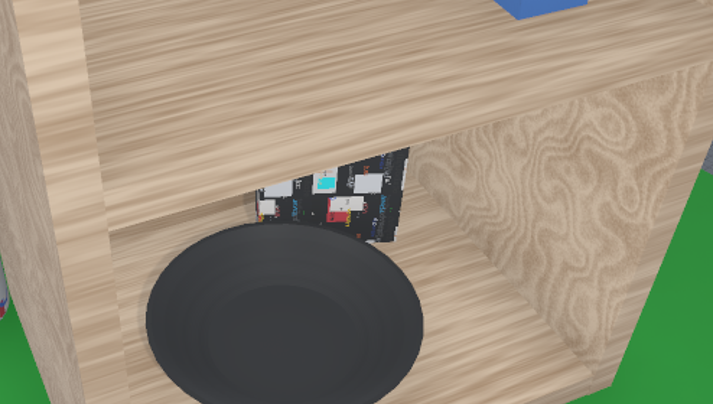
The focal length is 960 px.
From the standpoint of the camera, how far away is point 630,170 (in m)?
0.458

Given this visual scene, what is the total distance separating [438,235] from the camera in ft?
1.965

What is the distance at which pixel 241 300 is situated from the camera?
1.764ft

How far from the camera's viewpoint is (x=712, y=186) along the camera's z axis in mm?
684

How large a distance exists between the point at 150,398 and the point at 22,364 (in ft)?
0.280

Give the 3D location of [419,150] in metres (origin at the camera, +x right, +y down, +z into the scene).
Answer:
(0.040, -0.033, 0.627)

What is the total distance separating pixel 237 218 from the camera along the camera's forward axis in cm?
59.7

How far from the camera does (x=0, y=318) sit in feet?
1.745

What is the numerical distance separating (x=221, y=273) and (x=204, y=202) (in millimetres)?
241

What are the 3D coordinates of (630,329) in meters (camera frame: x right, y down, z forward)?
(0.141, 0.066, 0.508)

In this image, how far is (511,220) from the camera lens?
55.4 cm

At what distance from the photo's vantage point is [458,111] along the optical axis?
0.340 meters

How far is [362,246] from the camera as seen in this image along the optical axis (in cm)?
55.0

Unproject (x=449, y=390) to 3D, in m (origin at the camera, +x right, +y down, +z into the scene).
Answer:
(0.049, 0.099, 0.507)
